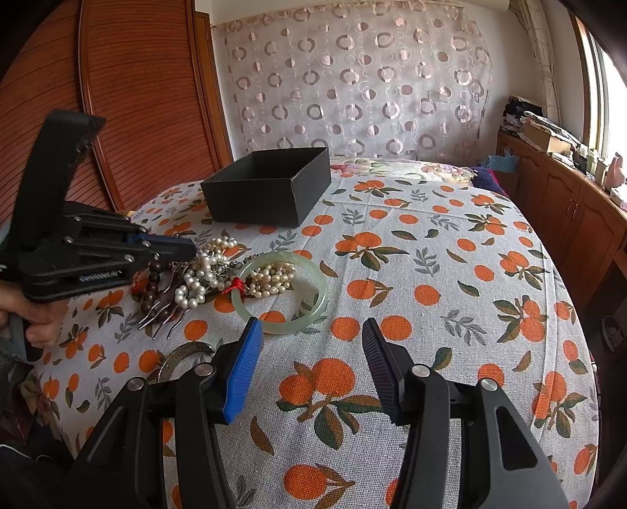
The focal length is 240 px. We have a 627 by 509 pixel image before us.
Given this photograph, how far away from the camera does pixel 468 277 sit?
17.6 cm

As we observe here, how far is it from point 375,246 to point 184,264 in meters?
0.181

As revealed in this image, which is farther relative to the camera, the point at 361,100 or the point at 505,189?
the point at 361,100

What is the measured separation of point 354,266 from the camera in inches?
8.01

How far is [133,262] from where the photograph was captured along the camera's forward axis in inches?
4.69

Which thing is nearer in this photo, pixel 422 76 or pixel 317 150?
pixel 317 150

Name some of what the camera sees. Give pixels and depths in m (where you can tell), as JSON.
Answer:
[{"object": "jade bangle", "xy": [282, 298]}, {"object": "wooden cabinet", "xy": [564, 212]}, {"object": "table", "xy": [450, 294], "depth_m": 0.166}, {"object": "red wooden panel", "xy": [137, 98], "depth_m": 0.648}, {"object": "hair comb", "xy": [159, 327], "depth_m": 0.171}]

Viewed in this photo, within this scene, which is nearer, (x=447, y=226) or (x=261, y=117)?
(x=447, y=226)

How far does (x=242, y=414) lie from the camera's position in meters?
0.117

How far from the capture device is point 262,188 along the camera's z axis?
23.8 centimetres

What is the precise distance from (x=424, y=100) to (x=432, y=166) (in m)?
0.889

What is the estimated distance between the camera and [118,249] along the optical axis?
11.7 cm

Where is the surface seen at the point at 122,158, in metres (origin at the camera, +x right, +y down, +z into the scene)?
(-0.765, -0.426, 0.685)

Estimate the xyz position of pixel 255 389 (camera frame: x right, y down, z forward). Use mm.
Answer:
(-34, 76, 130)

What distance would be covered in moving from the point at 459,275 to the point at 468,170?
50.73 inches

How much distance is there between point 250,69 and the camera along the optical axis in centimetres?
159.1

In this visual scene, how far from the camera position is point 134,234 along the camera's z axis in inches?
6.23

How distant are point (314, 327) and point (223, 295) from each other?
0.085 m
